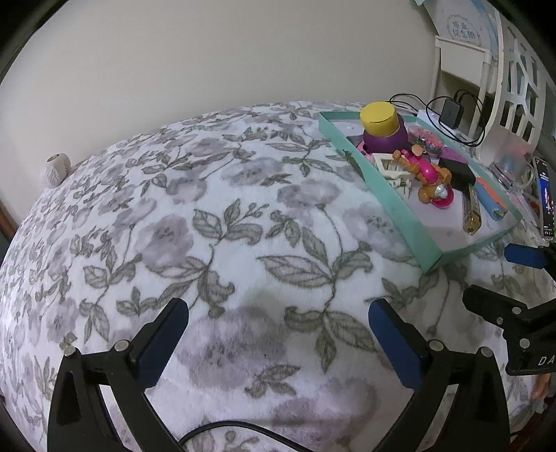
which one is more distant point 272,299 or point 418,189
That's point 418,189.
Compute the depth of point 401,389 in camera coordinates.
Somewhere near 9.6 cm.
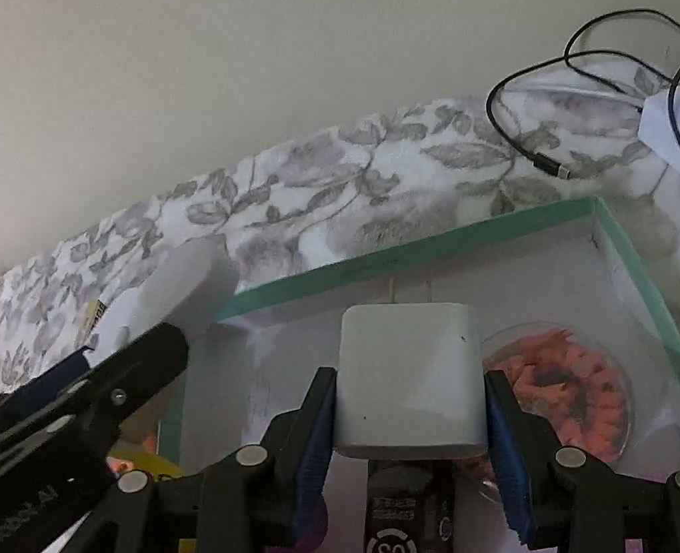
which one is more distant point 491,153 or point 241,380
That's point 491,153.
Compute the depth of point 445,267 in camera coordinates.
Somewhere near 19.3 cm.
